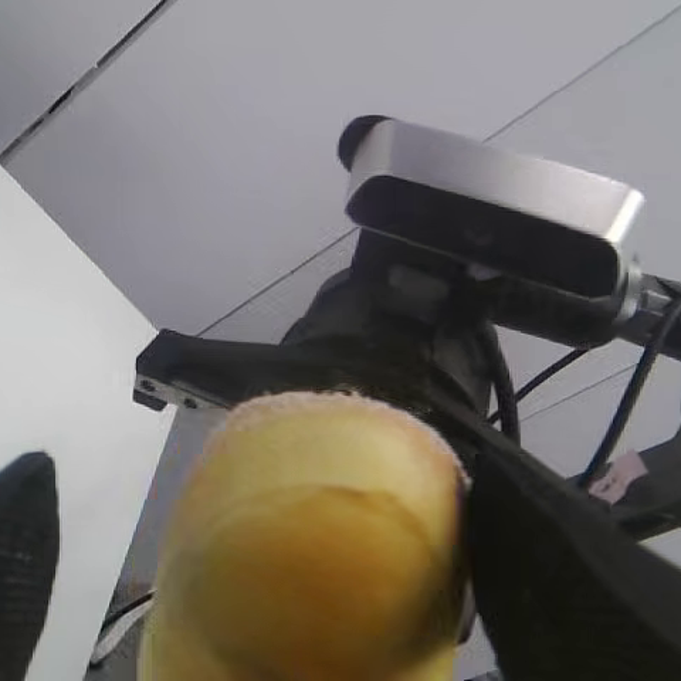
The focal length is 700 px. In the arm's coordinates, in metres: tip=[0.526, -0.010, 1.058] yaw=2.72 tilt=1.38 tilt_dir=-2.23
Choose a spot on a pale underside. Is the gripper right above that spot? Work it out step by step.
Pale underside: at (312, 545)
Spot straight below the gripper: (262, 501)
Offset right in the image ≈ -0.002 m
Offset up in the image ≈ -0.014 m
Image right, in the arm's axes = (cos(yaw), sin(yaw)) = (cos(2.72), sin(2.72)) = (-0.912, 0.409)
Image up, in the arm's axes = (-sin(yaw), cos(yaw)) = (-0.409, -0.912)
Move = offset right × image right + offset up × image up = -0.002 × (-0.912, 0.409) + (-0.014) × (-0.409, -0.912) = (0.008, 0.012) m
Target = tip + move = (0.526, -0.010) + (0.008, 0.012) = (0.534, 0.002) m
Length of the move = √(0.008² + 0.012²) = 0.014 m
Lined up (within 0.02 m)? 0.014 < 0.02, so yes
